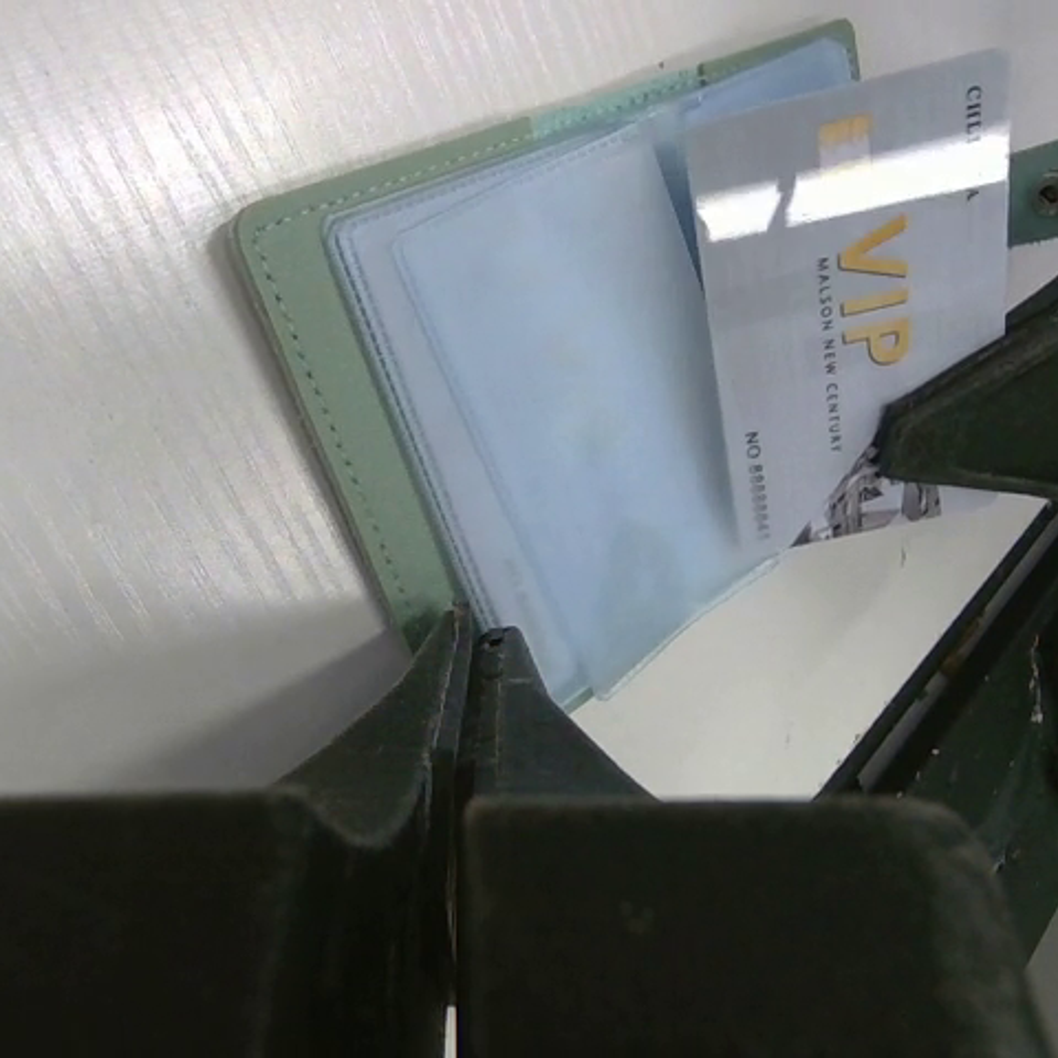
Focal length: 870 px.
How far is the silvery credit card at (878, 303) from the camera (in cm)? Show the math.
True size ≈ 5.5 cm
Endpoints: (711, 326), (1006, 287)
Size in the image = sqrt((1006 - 711)^2 + (326 - 287)^2) = 298 px
Distance = focal length * true size / size in the image = 870 * 5.5 / 298 = 16.1 cm
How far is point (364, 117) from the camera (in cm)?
13.6
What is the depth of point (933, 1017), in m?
0.028
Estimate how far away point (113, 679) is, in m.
0.121
